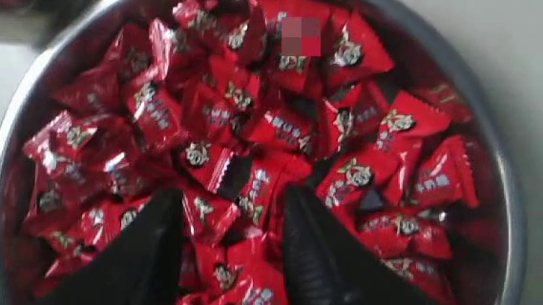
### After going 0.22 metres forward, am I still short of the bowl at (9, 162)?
No

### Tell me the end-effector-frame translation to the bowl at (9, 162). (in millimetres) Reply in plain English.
In the end effector's own frame, reaching the bowl at (9, 162) takes a move of 108 millimetres left, 39 millimetres down and 103 millimetres forward.

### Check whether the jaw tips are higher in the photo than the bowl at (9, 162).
No.

